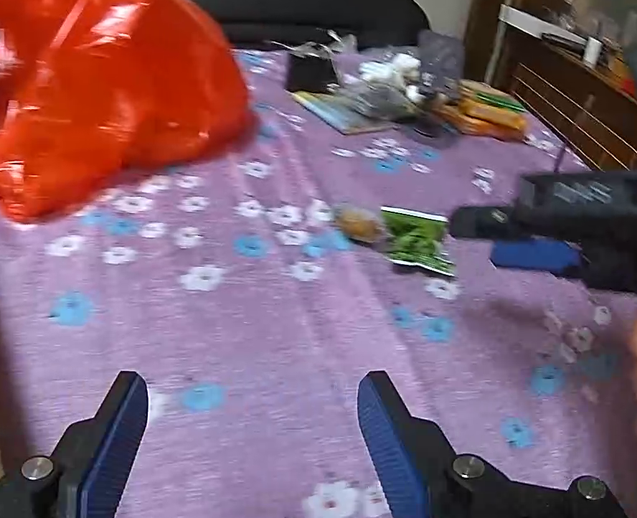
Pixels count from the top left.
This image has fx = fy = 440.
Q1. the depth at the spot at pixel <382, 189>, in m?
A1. 0.395m

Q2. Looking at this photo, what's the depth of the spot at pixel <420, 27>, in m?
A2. 1.487m

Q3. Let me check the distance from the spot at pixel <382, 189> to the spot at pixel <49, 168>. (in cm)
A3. 28.2cm

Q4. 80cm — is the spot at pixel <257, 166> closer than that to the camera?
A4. yes

